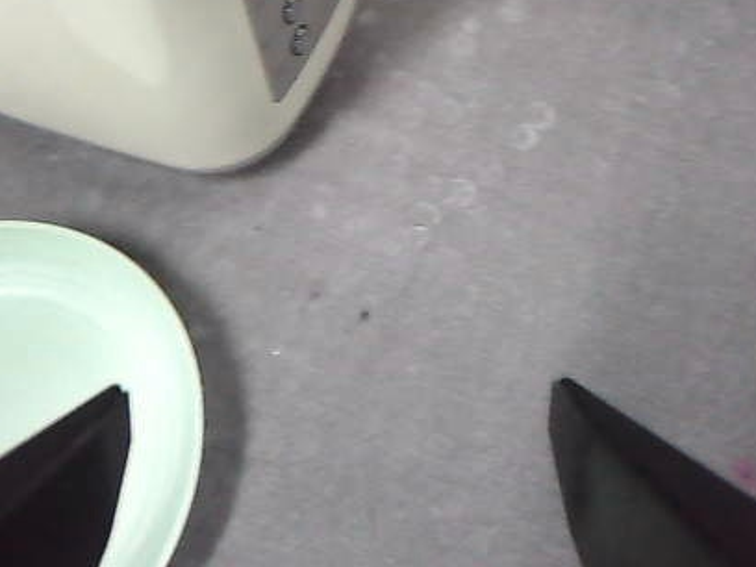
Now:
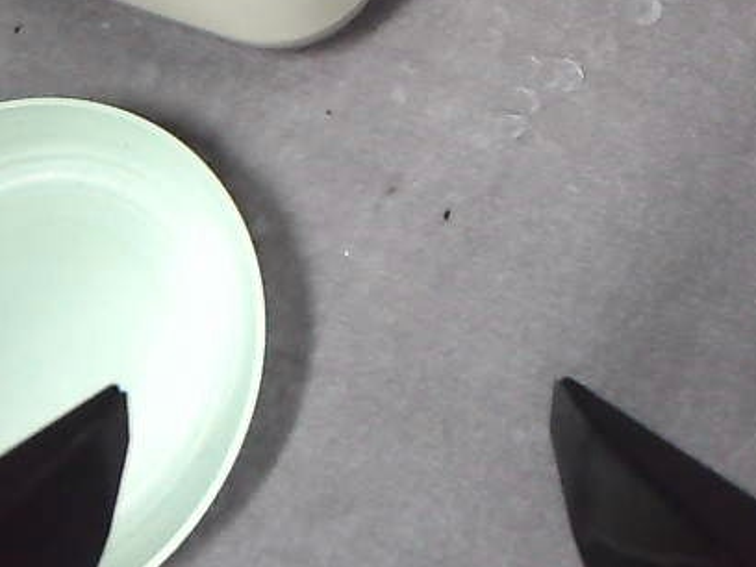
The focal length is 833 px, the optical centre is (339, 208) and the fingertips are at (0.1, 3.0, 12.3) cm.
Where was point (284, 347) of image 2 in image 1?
[220, 442]
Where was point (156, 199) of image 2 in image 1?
[100, 309]
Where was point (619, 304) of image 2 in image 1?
[517, 389]
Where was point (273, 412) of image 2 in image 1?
[210, 503]
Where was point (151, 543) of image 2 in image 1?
out of view
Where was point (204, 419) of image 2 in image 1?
[146, 510]
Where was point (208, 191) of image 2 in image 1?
[149, 300]
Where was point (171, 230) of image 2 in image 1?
[114, 337]
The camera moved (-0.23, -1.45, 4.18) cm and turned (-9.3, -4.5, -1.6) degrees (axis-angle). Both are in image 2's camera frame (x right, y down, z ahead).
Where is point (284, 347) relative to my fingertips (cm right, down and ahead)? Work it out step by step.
Match in image 1: (220, 442)
Lens distortion: small
With the camera's turn undone = (220, 442) rotated by (9.3, 4.5, 1.6) degrees = (285, 298)
Disparity in y = 298 − 347 = -49 px
Pixels from centre = 298 − 208 = 90 px
Depth = (focal length × move down − pixels from centre × move ahead) / disparity = (833 × (-1.45) − 90 × 4.18) / (-49) = (-1207.85 − 376.2) / (-49) = -1584.05 / (-49) = 32.3 cm
Right of the camera = (x − centre x) × depth / focal length = (284 − 339) × 32.3 / 833 = -2.1 cm
Down from the camera = (y − centre y) × depth / focal length = (347 − 208) × 32.3 / 833 = 5.4 cm
Offset = (right, down, depth) − fingertips = (-2.1, 5.4, 32.3) − (0.1, 3.0, 12.3) = (-2.2, 2.4, 20.0) cm
Between the fingers? no
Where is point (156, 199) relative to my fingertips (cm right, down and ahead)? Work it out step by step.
Match in image 1: (100, 309)
Lens distortion: small
With the camera's turn undone = (100, 309) rotated by (9.3, 4.5, 1.6) degrees = (170, 167)
Disparity in y = 167 − 199 = -32 px
Pixels from centre = 167 − 208 = -41 px
Depth = (focal length × move down − pixels from centre × move ahead) / disparity = (833 × (-1.45) − (-41) × 4.18) / (-32) = (-1207.85 − (-171.38)) / (-32) = -1036.47 / (-32) = 32.4 cm
Right of the camera = (x − centre x) × depth / focal length = (156 − 339) × 32.4 / 833 = -7.1 cm
Down from the camera = (y − centre y) × depth / focal length = (199 − 208) × 32.4 / 833 = -0.4 cm
Offset = (right, down, depth) − fingertips = (-7.1, -0.4, 32.4) − (0.1, 3.0, 12.3) = (-7.2, -3.4, 20.1) cm
Between the fingers? no
